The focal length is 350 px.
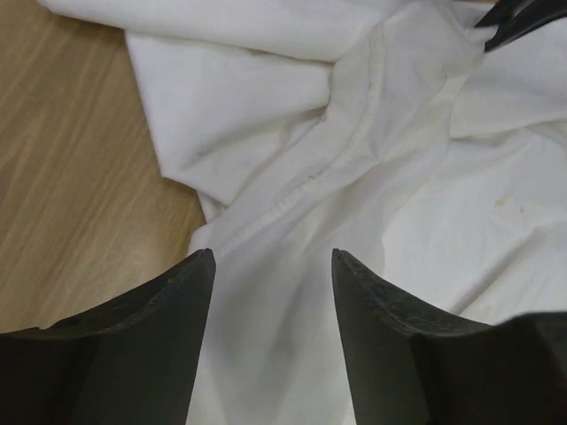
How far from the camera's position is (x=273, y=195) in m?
0.187

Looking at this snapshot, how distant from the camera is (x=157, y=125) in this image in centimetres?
19.0

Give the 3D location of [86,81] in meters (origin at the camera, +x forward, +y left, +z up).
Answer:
(0.183, 0.106, 0.073)

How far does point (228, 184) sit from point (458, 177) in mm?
156

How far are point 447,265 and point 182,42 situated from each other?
8.58 inches

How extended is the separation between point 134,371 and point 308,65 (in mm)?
191

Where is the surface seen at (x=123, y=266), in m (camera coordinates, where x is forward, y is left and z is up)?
(0.189, 0.089, -0.027)

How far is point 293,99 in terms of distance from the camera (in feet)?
0.681

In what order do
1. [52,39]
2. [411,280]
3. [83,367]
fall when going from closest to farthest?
[83,367] → [52,39] → [411,280]

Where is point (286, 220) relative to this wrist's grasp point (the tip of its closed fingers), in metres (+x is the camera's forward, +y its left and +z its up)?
(0.038, -0.006, 0.015)

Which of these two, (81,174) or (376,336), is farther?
(81,174)

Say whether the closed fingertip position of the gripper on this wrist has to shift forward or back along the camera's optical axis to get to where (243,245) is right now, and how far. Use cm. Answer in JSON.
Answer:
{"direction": "forward", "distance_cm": 3.2}

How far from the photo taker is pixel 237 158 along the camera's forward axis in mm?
201

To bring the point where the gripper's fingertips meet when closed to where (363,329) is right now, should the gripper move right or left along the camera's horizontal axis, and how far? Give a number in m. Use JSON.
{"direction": "right", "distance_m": 0.026}

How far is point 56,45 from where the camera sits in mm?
179

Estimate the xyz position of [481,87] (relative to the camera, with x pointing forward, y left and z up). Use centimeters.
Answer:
(23.9, -13.6, 9.1)

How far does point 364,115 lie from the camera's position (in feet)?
0.660

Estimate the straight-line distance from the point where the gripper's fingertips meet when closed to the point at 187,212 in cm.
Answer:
7.1

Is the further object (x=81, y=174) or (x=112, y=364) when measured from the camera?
(x=81, y=174)

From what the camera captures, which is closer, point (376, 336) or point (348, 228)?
point (376, 336)

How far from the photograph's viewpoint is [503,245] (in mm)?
247

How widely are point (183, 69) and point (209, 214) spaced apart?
83 millimetres

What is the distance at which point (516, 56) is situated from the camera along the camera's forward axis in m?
0.245

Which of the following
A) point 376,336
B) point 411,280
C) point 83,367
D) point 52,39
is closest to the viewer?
point 83,367

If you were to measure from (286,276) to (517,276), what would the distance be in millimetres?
176

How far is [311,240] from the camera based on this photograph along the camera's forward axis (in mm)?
205

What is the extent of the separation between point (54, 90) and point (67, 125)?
1.9 cm
